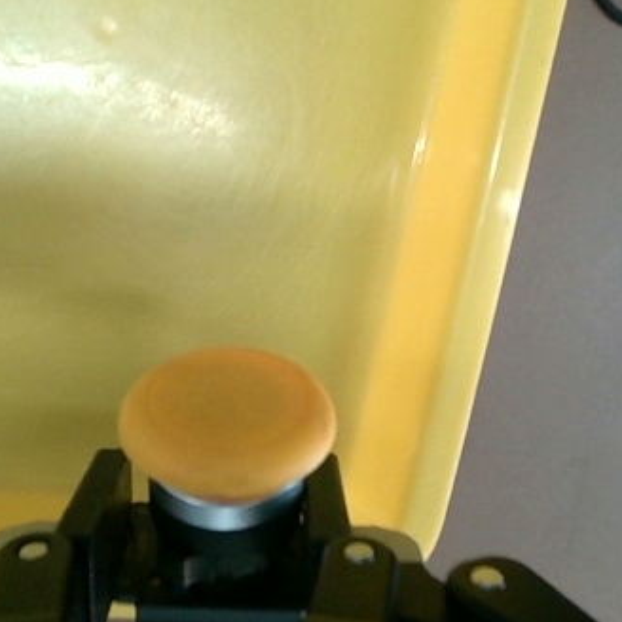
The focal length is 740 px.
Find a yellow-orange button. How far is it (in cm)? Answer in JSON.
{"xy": [228, 425], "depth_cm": 13.3}
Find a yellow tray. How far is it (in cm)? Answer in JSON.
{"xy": [71, 80], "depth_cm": 21.6}
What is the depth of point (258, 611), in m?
0.124
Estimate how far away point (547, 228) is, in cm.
26.8
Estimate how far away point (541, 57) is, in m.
0.226
